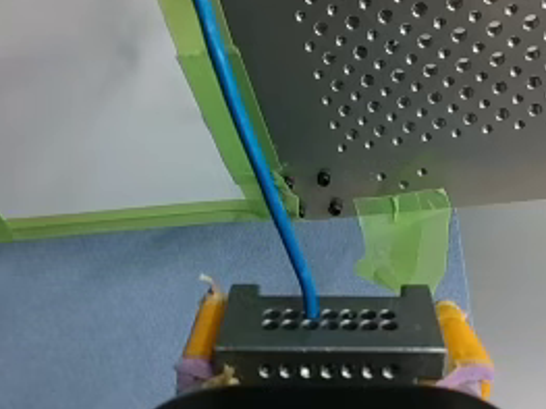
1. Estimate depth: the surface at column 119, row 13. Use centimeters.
41.3 cm
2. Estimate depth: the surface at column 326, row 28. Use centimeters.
38.5 cm
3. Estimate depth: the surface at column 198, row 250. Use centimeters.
64.4 cm
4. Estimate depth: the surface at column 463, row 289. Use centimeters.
60.5 cm
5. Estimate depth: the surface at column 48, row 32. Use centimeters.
44.3 cm
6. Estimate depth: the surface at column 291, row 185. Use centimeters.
47.9 cm
